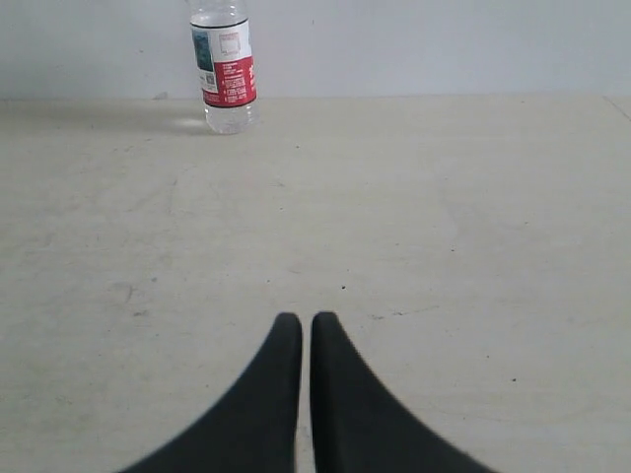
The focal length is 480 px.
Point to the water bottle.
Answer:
(223, 67)

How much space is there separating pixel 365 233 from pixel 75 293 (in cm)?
23.9

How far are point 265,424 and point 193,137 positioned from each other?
0.549m

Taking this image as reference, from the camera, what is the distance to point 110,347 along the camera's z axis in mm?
333

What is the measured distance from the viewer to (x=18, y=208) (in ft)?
1.547

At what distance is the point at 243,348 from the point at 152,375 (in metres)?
0.059

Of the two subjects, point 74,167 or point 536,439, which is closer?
point 536,439

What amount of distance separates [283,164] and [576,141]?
33.6 centimetres

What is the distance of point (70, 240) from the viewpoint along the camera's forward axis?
42.9 centimetres

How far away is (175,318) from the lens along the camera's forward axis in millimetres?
353

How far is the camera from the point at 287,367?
8.9 centimetres

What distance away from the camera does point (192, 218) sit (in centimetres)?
45.3

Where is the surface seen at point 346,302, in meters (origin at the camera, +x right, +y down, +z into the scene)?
(0.024, 0.064, 0.363)

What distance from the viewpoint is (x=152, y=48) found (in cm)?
63.8

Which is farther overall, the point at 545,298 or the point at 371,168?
the point at 371,168

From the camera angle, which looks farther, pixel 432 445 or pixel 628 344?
pixel 628 344

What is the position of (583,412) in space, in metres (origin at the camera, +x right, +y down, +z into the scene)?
(0.158, 0.115, 0.288)

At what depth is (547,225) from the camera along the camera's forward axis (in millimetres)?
435
